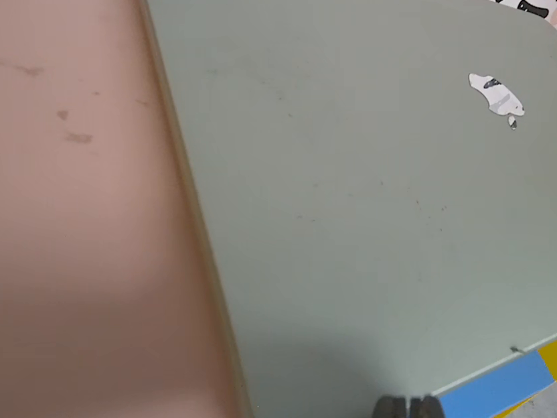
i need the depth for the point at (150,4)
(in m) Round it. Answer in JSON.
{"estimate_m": 0.16}

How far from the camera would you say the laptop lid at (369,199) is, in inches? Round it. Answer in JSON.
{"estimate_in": 5}

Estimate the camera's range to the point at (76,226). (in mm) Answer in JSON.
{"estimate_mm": 117}

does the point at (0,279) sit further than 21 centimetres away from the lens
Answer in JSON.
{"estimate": false}

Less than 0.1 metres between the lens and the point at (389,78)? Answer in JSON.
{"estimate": false}

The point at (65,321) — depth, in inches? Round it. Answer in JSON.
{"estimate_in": 4}

